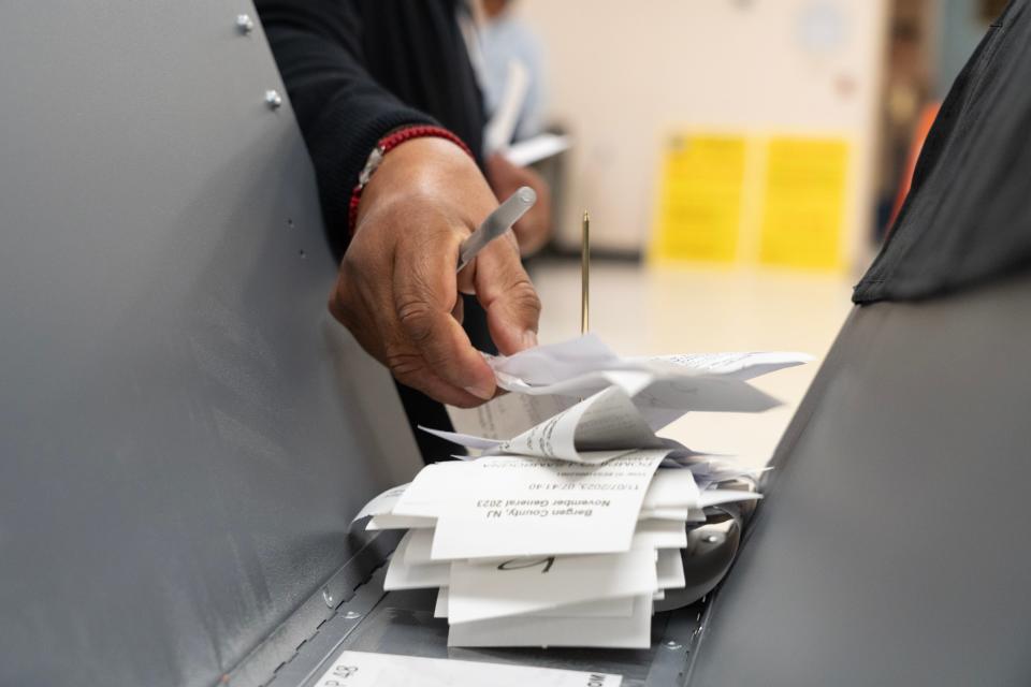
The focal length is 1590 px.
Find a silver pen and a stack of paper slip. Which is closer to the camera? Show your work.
Silver pen: pixel (496, 223), depth: about 76.4 cm
Stack of paper slip: pixel (555, 526), depth: about 64.0 cm
Compare the depths: 64.0 < 76.4
Closer to the camera: stack of paper slip
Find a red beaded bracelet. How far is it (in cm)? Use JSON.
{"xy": [387, 148], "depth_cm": 88.4}
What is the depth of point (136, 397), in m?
0.644
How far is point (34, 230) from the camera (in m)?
0.621
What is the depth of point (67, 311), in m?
0.624
